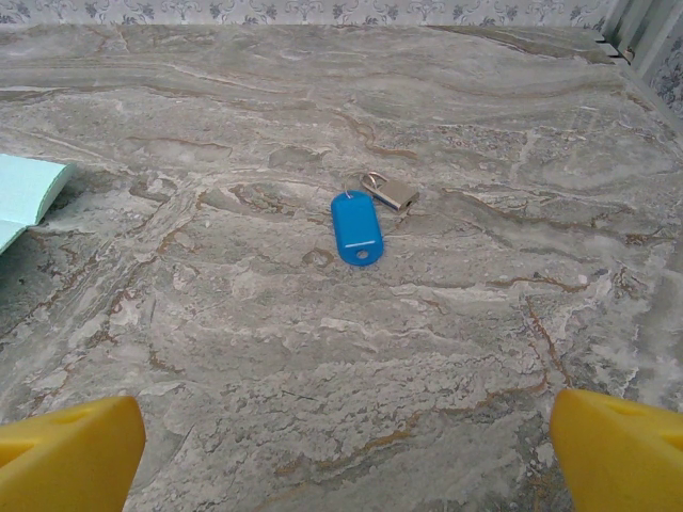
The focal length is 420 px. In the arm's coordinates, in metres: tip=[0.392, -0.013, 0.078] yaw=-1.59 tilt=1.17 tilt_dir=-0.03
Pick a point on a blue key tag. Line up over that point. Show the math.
Blue key tag: pixel (358, 226)
Going straight down, the gripper lands at: (344, 483)
Offset right in the picture ≈ 0.008 m
Offset up in the picture ≈ 0.109 m
Picture right, in the arm's axes = (cos(yaw), sin(yaw)) = (cos(-1.59), sin(-1.59)) = (-0.019, -1.000)
Picture up, in the arm's axes = (-sin(yaw), cos(yaw)) = (1.000, -0.019)
Move = offset right × picture right + offset up × picture up = 0.008 × (-0.019, -1.000) + 0.109 × (1.000, -0.019) = (0.109, -0.010) m
Goal = tip + move = (0.392, -0.013) + (0.109, -0.010) = (0.501, -0.023) m
Length of the move = √(0.109² + (-0.010)²) = 0.109 m
Lined up to begin with (within 0.02 m)? 0.109 ≥ 0.02, so no
